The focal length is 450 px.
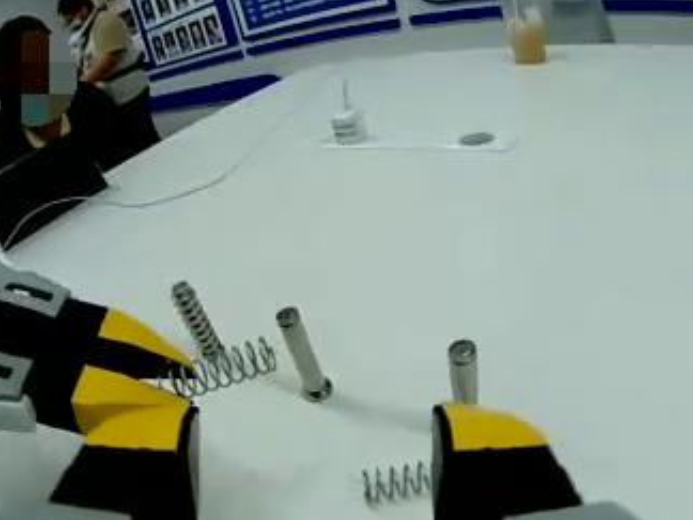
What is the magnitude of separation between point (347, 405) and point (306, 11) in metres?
2.673

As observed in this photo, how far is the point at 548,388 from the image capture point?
0.680 ft

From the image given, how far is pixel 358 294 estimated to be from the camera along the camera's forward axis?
0.313 meters

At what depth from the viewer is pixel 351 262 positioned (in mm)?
348

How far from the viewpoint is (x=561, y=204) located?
0.339 m

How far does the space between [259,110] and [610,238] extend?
780mm

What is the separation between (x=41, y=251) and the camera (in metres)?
0.531

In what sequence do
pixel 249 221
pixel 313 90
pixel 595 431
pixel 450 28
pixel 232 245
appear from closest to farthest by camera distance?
pixel 595 431, pixel 232 245, pixel 249 221, pixel 313 90, pixel 450 28

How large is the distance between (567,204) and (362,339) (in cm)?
20.4

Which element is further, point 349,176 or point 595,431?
point 349,176

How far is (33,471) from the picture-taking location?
0.214 m

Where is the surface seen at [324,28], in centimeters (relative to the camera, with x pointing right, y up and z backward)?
(-12.2, 136.6, -241.9)

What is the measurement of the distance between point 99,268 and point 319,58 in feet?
8.140

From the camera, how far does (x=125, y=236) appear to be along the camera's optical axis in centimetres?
50.1

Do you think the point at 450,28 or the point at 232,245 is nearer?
the point at 232,245

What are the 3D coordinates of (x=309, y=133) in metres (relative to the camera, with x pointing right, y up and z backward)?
(-0.056, 0.191, -0.663)

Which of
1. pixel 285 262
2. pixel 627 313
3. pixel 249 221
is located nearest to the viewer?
pixel 627 313

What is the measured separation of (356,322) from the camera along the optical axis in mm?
290

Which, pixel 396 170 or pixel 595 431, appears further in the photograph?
pixel 396 170

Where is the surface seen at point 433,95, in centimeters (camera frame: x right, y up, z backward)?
(14.5, 26.5, -69.0)

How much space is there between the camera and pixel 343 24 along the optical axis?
7.655ft

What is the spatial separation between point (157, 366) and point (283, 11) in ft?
9.190

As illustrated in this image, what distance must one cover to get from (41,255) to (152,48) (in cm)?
354.6
